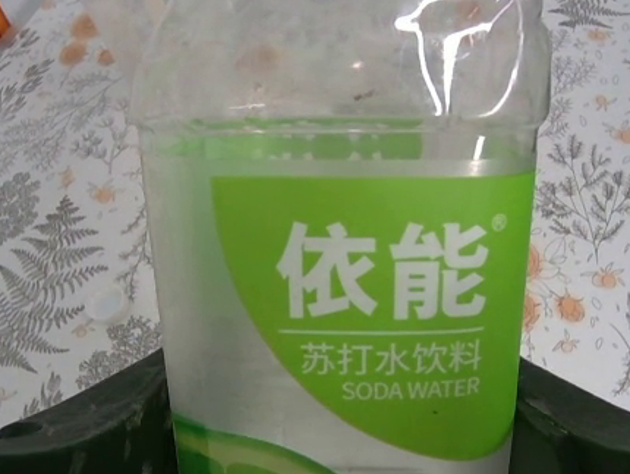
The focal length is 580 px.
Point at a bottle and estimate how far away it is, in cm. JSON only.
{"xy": [343, 81], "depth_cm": 6.6}
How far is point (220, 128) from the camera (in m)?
0.067
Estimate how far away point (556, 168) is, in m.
0.482
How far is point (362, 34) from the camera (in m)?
0.067
